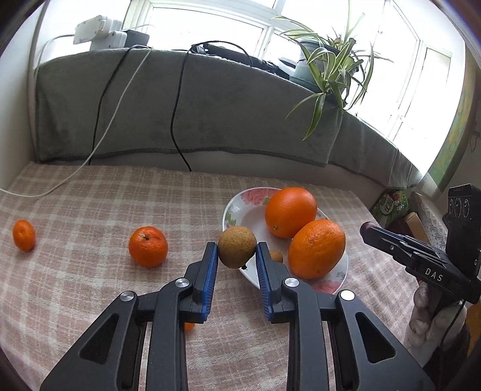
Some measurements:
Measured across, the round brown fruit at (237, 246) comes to 24 mm.
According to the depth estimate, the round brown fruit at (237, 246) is 113 mm from the camera.
